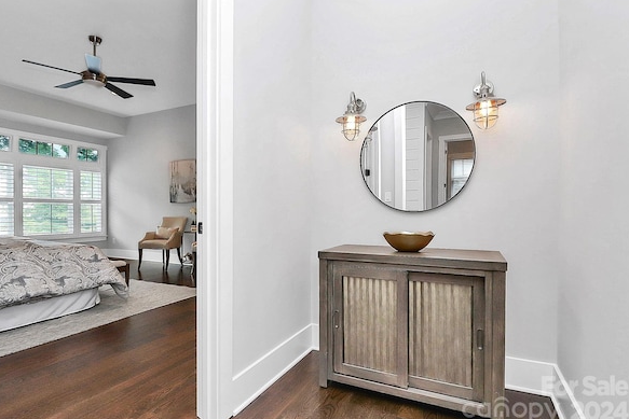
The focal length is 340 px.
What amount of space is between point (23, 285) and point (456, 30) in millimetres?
3565

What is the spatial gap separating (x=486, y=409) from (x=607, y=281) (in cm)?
79

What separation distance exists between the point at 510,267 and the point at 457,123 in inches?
34.2

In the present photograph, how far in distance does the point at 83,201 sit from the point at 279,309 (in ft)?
21.0

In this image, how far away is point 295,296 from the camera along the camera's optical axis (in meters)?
2.21

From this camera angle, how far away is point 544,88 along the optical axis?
72.5 inches

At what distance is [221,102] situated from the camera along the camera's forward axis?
152 centimetres

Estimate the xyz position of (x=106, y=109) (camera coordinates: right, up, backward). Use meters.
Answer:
(-3.82, 1.84, -6.22)

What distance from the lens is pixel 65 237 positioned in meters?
6.39

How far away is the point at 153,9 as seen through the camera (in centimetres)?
317

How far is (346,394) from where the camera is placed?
1812mm

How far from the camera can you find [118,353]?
2.30m

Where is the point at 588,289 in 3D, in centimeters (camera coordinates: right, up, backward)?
(104, -30, -133)

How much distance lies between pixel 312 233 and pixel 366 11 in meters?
1.52

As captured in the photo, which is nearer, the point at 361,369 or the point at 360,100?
the point at 361,369

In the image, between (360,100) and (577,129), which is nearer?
(577,129)

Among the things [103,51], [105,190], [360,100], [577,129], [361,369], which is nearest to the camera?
[577,129]

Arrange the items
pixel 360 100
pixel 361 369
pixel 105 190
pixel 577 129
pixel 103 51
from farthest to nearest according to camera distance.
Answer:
pixel 105 190 > pixel 103 51 > pixel 360 100 > pixel 361 369 > pixel 577 129

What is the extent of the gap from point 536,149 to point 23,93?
6.73m

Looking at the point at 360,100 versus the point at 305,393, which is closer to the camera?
the point at 305,393

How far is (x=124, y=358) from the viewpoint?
2236mm

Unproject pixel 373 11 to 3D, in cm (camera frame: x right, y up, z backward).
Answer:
(38, 129, -224)

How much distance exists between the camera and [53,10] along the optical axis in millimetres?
3160
